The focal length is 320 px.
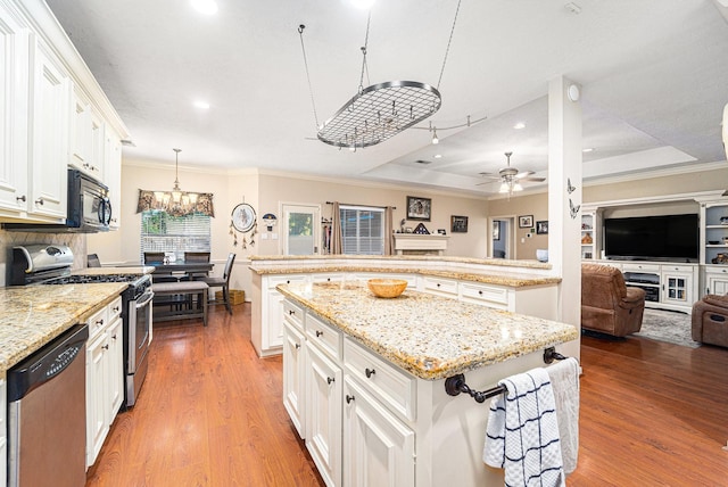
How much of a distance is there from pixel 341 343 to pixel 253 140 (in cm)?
394

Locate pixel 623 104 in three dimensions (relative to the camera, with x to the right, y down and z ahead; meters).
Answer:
(2.63, -1.41, 3.21)

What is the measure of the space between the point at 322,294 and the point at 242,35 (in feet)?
6.12

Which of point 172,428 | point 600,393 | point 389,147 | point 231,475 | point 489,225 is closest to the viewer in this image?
point 231,475

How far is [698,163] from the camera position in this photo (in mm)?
5238

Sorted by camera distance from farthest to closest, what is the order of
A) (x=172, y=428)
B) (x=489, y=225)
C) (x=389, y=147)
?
(x=489, y=225) > (x=389, y=147) > (x=172, y=428)

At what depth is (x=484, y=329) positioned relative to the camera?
1.19 meters

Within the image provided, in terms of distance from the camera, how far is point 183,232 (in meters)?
6.07

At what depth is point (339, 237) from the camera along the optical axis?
6.92 metres

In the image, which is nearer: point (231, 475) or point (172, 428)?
point (231, 475)

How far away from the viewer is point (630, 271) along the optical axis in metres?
6.02

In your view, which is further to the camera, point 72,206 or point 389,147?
point 389,147

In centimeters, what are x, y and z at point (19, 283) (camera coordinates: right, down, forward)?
(-221, 26, 204)

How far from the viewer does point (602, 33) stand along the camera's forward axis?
215cm

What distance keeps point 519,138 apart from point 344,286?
4.01 meters

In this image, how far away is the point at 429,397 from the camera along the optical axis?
859mm

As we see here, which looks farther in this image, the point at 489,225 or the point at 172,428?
the point at 489,225

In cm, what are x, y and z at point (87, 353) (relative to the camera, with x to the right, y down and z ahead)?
(-130, 51, 149)

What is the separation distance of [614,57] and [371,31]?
1885mm

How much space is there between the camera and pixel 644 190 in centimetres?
594

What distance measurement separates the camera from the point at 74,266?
305 cm

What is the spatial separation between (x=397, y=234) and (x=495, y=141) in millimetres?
3194

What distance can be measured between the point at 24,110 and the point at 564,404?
2655 mm
